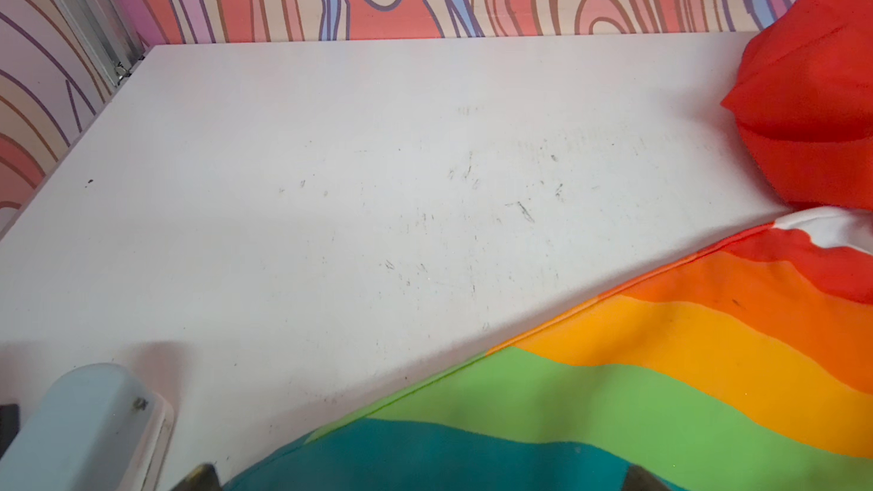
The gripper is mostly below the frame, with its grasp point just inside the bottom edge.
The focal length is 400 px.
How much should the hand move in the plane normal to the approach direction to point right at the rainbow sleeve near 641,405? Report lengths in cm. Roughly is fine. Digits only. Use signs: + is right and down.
(9, 2)
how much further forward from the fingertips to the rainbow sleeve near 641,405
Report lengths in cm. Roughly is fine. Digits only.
5
